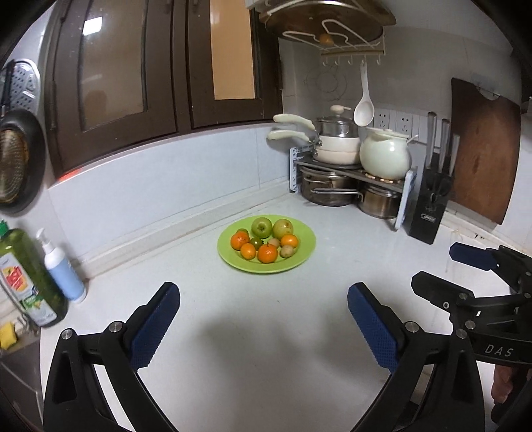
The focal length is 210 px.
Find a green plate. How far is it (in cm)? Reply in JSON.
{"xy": [303, 233], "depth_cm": 47.7}
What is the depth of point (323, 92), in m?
0.574
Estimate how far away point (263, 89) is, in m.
0.588
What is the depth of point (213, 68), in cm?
46.3
